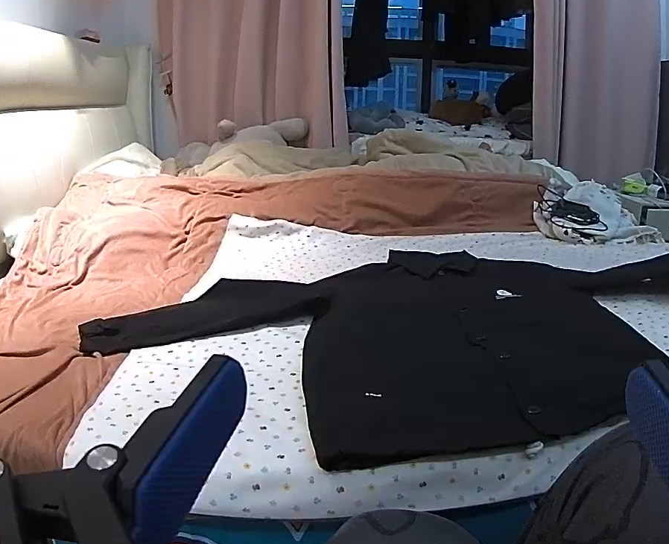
What's the distance from my viewpoint to the spot at column 184, row 337? Tell me briefly.
Answer: The camera is 66 centimeters from the spot at column 184, row 337.
What's the distance from my viewpoint to the spot at column 512, row 429? Tell me briefly.
Answer: The camera is 41 centimeters from the spot at column 512, row 429.
What's the distance from my viewpoint to the spot at column 556, row 20? Tell me briefly.
Answer: The camera is 160 centimeters from the spot at column 556, row 20.
What's the distance from my viewpoint to the spot at column 496, row 332? Tell me briefly.
Answer: The camera is 62 centimeters from the spot at column 496, row 332.
What's the distance from my viewpoint to the spot at column 488, row 34? Tell me briefly.
Answer: The camera is 202 centimeters from the spot at column 488, row 34.
